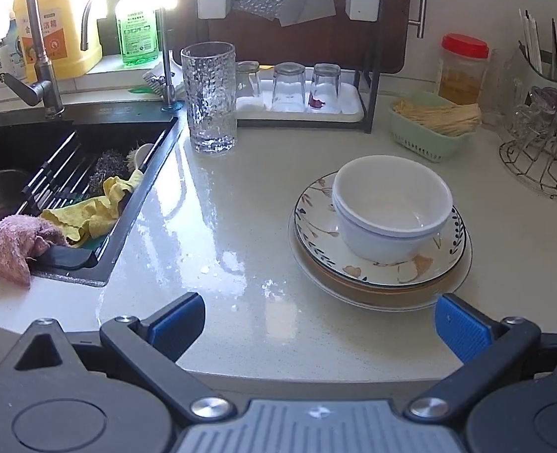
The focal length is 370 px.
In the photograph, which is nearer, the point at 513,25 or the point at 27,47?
the point at 513,25

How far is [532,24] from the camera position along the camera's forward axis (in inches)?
18.32

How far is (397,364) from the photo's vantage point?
313mm

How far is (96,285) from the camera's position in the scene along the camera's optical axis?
37.8 cm

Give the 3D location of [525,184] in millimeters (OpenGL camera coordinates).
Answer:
(399, 66, -506)

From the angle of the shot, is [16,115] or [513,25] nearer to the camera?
[513,25]

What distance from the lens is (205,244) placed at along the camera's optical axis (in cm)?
42.2

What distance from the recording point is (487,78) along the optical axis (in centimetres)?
58.9

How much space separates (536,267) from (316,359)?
30.3 centimetres

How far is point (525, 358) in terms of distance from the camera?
7.5 centimetres

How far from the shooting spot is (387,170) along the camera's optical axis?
392 mm

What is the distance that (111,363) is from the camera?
0.283 ft

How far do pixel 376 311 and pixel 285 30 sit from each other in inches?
18.68

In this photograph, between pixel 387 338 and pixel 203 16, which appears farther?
pixel 203 16

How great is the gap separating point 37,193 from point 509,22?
950 millimetres

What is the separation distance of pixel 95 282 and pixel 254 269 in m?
0.18

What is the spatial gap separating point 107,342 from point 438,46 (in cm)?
74.5

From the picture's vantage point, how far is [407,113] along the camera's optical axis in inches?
21.46

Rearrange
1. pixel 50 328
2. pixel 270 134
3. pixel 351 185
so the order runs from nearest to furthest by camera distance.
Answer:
pixel 50 328, pixel 351 185, pixel 270 134

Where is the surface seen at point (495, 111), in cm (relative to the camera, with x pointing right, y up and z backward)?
(41.9, 22.4, -61.2)

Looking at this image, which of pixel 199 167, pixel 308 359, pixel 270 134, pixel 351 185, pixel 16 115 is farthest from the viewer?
pixel 16 115

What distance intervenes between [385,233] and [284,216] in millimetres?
166

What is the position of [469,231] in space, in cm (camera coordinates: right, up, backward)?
(24.5, -0.8, -43.4)
